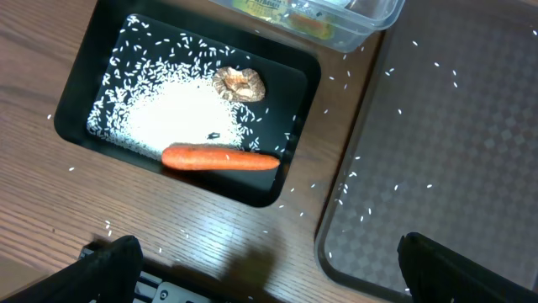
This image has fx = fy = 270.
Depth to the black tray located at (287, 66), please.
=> 0.35 m
